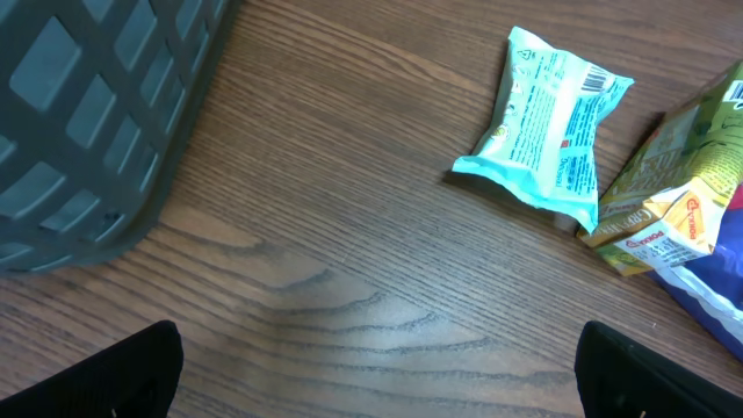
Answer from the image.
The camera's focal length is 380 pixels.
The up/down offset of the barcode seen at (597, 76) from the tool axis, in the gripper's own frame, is 1.7 in up.
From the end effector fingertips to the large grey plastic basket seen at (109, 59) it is 4.8 in.
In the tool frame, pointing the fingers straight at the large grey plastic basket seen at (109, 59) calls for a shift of 3.4 in left and 2.5 in up.
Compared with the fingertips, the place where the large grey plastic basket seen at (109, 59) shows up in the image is higher.
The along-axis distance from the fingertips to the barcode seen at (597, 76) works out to 7.2 in.
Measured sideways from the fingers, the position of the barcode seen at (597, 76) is 5.7 in right.
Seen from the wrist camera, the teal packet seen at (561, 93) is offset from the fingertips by 4.6 in right.
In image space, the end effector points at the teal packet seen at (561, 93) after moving up.
